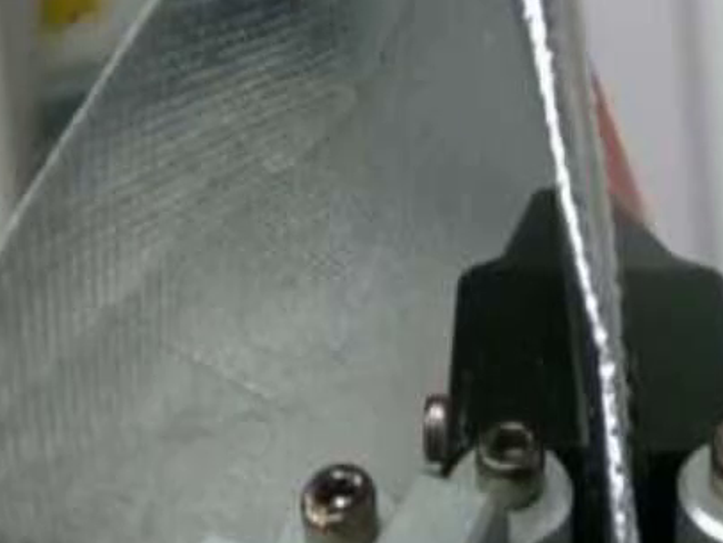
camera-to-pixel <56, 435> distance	185 millimeters
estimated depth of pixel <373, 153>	177 millimeters
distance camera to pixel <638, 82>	1500 millimeters
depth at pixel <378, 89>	173 millimeters
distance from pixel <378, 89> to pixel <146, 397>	67 millimeters
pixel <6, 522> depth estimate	186 millimeters
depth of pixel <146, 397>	187 millimeters
